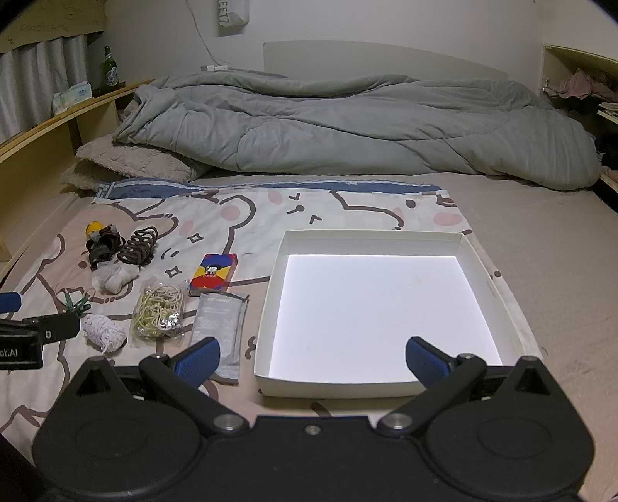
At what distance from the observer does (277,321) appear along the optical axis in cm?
38.8

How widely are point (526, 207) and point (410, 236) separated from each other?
19.34 inches

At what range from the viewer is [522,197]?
69.3cm

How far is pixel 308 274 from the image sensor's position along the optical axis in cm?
46.2

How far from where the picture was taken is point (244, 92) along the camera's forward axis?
85.8 centimetres

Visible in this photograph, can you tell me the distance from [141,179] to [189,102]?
1.013 feet

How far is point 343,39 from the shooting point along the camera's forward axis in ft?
3.085

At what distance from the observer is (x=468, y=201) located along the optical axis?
0.661 meters

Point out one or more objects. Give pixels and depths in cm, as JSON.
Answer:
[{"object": "white box", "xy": [479, 267], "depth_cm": 40.3}]

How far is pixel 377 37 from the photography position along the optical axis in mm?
920

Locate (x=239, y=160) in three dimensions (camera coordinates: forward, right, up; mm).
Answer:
(764, -217, 307)

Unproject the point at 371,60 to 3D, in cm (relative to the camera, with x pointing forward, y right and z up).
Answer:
(98.4, 24.2, 89.1)

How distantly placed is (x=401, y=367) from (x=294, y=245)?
27.0 cm

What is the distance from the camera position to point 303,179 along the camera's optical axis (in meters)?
0.756

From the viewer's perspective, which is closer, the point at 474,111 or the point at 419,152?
the point at 419,152

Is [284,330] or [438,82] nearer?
[284,330]

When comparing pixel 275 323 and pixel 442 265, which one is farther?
pixel 442 265

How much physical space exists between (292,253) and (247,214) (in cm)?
15.8
